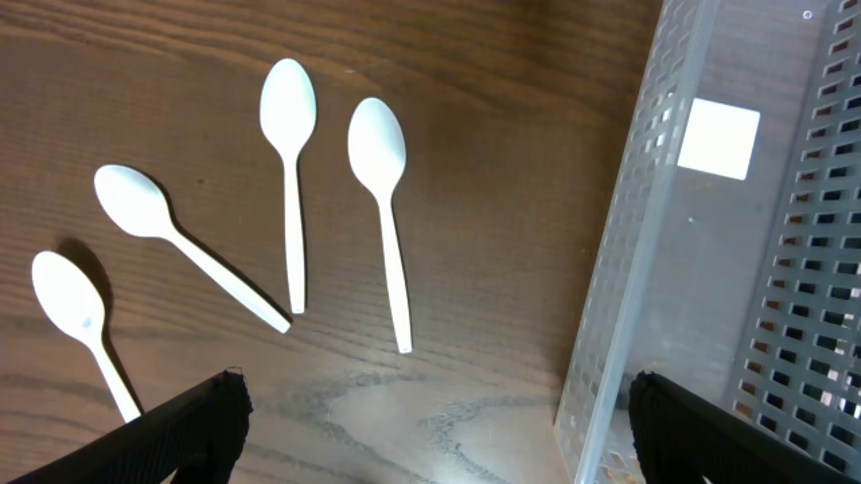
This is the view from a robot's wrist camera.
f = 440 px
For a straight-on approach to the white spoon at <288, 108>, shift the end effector 9.5 cm to the left and 2.6 cm up.
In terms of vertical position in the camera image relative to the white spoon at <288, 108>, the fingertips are further down.
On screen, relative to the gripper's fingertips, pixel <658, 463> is lower.
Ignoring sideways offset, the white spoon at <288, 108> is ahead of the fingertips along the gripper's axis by 22.4 cm.
